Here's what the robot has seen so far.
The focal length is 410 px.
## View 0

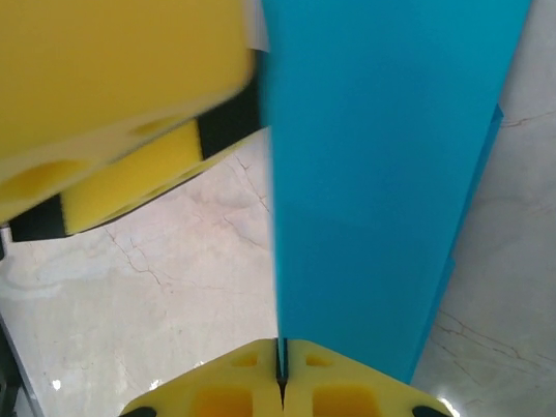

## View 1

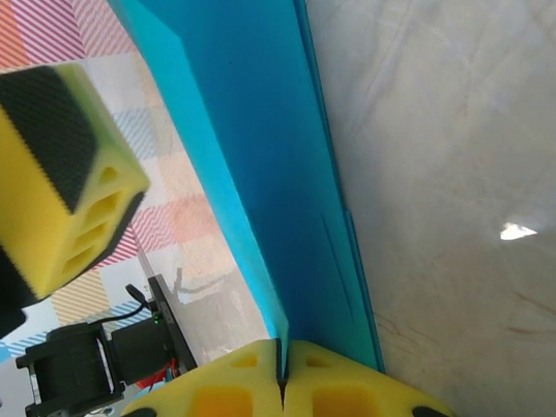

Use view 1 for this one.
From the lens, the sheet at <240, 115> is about 0.068 meters away.
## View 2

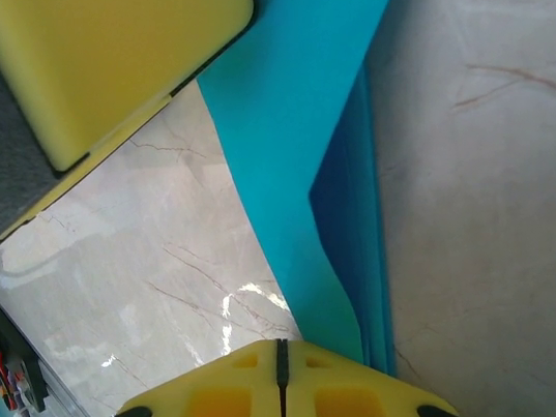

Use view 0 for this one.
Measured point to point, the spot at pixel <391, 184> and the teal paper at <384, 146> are 0.010 meters apart.
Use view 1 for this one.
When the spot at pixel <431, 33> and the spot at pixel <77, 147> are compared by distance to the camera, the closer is the spot at pixel <431, 33>.
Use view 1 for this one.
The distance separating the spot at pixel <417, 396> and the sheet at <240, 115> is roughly 0.054 meters.
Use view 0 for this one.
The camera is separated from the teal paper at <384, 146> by 0.106 meters.
